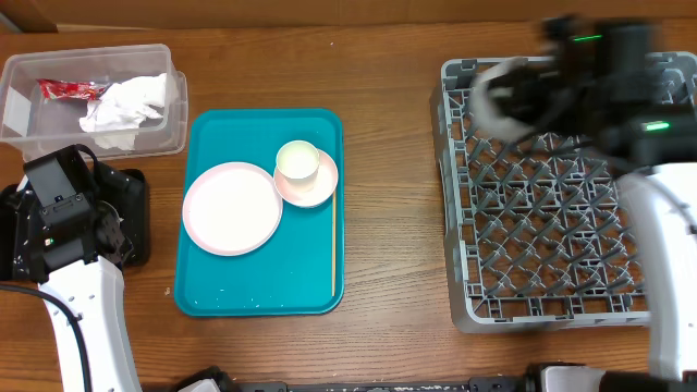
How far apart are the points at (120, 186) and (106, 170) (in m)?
0.03
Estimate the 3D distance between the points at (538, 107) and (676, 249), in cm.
22.6
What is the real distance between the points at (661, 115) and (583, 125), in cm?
9.6
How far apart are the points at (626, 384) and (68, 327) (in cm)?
49.8
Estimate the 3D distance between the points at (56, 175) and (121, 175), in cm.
16.0
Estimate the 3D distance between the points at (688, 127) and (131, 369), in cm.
54.2
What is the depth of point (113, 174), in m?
0.68
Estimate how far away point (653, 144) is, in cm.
43.0
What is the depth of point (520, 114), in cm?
57.7
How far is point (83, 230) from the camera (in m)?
0.49
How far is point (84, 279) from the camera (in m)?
0.47
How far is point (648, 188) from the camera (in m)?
0.42
